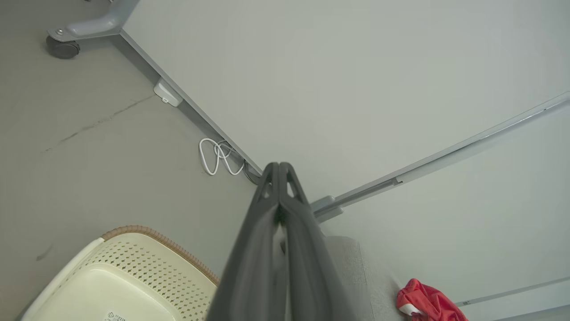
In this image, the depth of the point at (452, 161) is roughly 77.3 cm.
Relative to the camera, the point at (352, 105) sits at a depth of 70.1 cm.
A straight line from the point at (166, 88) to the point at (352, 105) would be 62.5 cm long.
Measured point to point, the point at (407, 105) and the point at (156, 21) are 79.7 cm apart.
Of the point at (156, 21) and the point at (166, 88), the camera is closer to the point at (156, 21).
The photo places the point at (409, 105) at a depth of 68.3 cm.
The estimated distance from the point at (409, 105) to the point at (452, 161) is 29.0 cm.
